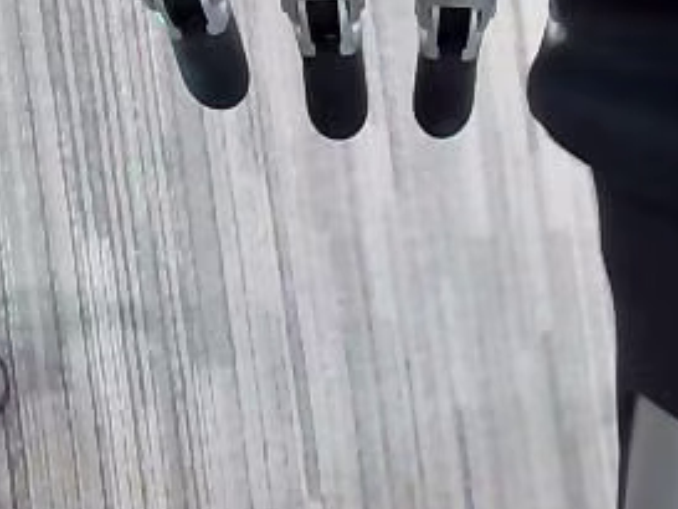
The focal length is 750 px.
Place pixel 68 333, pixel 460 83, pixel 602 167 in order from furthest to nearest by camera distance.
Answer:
pixel 68 333, pixel 460 83, pixel 602 167

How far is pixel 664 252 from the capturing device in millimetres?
62

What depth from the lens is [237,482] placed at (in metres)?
0.536

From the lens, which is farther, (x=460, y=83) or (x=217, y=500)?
(x=217, y=500)

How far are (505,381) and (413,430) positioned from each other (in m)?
0.102

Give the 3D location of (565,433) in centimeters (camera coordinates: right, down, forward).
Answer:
(20.7, 16.5, 67.0)

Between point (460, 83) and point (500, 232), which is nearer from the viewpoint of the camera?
point (460, 83)

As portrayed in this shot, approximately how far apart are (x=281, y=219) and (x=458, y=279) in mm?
163

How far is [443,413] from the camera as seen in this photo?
0.613 m

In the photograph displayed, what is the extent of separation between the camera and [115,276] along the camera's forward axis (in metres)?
0.518

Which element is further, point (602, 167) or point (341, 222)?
point (341, 222)

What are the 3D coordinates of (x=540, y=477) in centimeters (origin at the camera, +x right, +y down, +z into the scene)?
(17.8, 19.8, 65.1)

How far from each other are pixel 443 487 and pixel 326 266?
7.95 inches

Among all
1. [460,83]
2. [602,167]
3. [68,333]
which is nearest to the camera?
[602,167]

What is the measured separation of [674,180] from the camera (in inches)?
2.24

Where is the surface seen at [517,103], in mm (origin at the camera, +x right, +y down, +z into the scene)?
(168, -143, 691)

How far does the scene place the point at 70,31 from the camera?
1.707 ft

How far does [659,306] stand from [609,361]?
693 millimetres

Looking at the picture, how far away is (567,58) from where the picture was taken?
6.1 centimetres

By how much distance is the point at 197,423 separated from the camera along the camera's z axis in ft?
1.741

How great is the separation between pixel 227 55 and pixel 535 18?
0.616 metres

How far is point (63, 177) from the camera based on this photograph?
511mm

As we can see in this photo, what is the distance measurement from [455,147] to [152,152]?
0.829 feet
